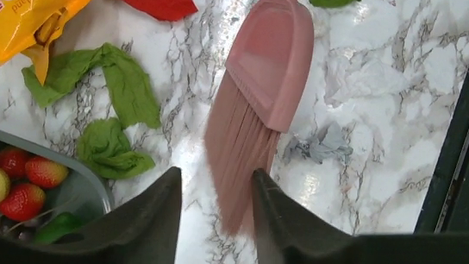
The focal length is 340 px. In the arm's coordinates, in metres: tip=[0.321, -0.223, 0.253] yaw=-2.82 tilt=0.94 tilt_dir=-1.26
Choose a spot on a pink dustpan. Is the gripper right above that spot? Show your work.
Pink dustpan: at (268, 61)
Where the gripper would land: (219, 172)
Offset right in the picture: about 0.024 m
Offset up in the picture: about 0.054 m
Picture right, in the arm's axes = (cos(yaw), sin(yaw)) = (cos(-2.82), sin(-2.82)) = (-0.949, -0.316)
Picture up, in the arm's axes = (-sin(yaw), cos(yaw)) = (0.316, -0.949)
Move = offset right * picture right + offset up * picture up = 0.024 * (-0.949, -0.316) + 0.054 * (0.316, -0.949) = (-0.006, -0.059) m
Target = tip + move = (0.321, -0.223) + (-0.006, -0.059) = (0.315, -0.282) m
Length of the move = sqrt((-0.006)^2 + (-0.059)^2) = 0.059 m
Lined up (within 0.02 m)? 0.059 >= 0.02, so no
